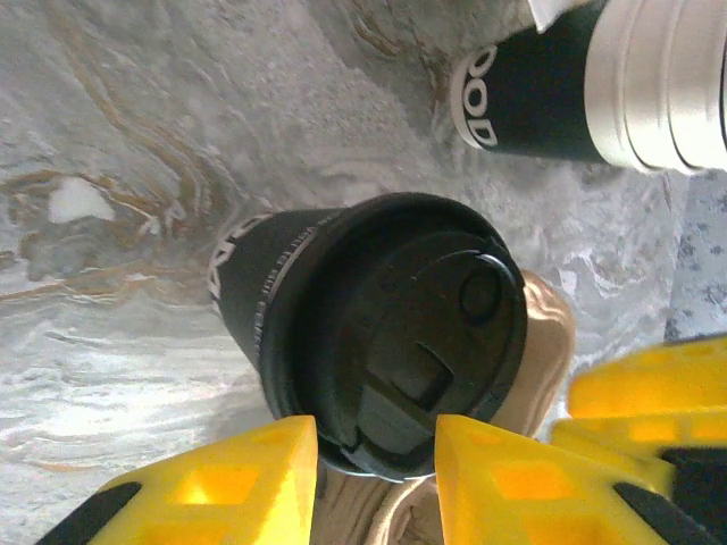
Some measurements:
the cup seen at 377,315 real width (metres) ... 0.085
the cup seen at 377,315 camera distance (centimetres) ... 11.0
